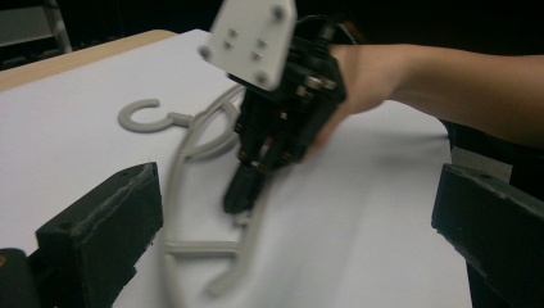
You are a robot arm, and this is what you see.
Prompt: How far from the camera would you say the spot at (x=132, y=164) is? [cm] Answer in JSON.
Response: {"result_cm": 26.4}

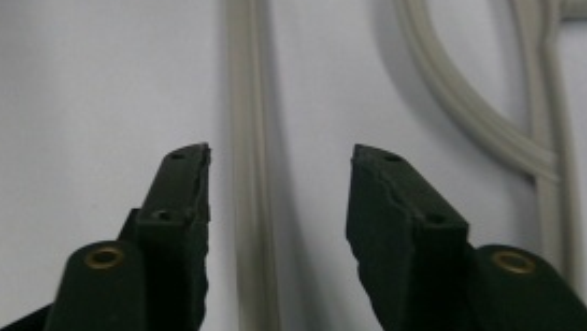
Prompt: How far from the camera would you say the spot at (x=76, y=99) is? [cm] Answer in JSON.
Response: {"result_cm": 16.0}

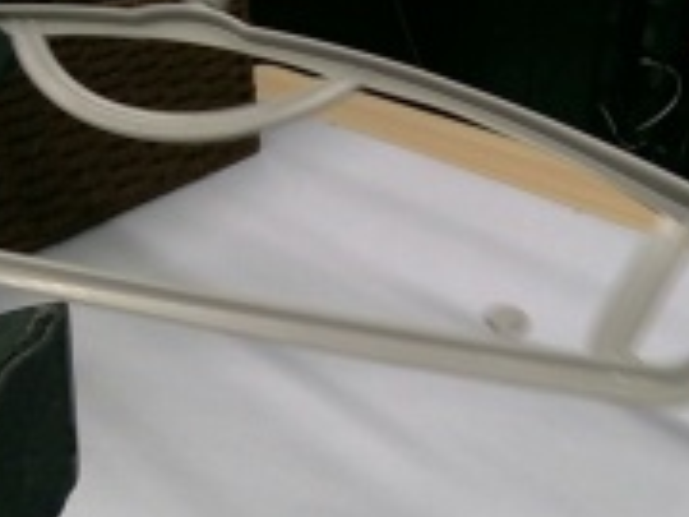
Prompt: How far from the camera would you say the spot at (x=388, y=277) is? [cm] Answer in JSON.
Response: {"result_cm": 44.0}

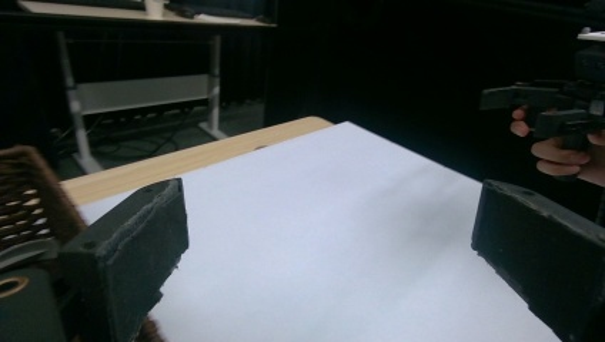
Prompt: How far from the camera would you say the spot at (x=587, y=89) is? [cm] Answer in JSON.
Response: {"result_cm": 33.4}

